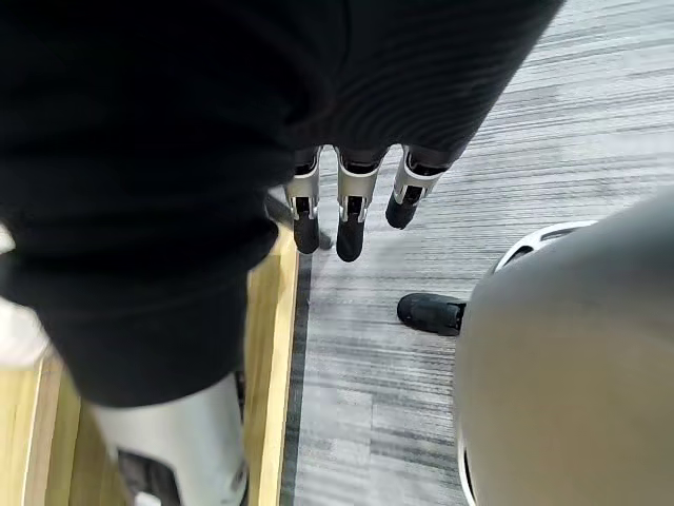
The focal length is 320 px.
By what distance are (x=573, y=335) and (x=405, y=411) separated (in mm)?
455

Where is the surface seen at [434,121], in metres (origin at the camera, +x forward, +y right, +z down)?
(0.071, 0.024, -0.032)

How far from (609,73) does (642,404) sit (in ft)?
2.05

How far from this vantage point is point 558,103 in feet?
1.66

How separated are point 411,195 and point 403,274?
41.6 centimetres

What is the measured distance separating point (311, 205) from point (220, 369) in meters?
0.10

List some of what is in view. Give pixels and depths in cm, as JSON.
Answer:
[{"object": "grey floor", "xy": [420, 423], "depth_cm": 50.7}]

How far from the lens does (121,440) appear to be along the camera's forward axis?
5.2 cm

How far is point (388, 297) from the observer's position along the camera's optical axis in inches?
21.95

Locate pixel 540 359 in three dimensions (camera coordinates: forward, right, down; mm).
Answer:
(129, 87, 39)

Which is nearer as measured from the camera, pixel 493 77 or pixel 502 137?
pixel 493 77

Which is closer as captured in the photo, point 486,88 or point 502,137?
point 486,88

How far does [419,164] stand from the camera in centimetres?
11.8

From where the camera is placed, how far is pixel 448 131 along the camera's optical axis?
0.08 meters

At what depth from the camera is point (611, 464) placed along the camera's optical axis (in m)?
0.10

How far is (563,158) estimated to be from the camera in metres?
0.49

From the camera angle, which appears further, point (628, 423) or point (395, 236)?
point (395, 236)

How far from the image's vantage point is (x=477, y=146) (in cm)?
54.1
